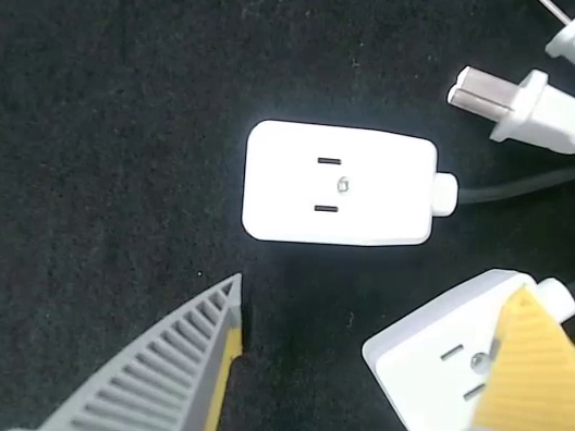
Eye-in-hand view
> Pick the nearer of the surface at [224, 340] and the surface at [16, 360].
surface at [224, 340]
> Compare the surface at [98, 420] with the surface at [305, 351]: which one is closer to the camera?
surface at [98, 420]
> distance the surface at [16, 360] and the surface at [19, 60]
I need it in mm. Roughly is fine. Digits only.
87
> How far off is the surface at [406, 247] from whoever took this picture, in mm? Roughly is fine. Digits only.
146
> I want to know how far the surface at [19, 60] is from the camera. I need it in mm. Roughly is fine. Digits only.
138
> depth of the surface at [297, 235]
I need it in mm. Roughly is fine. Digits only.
124
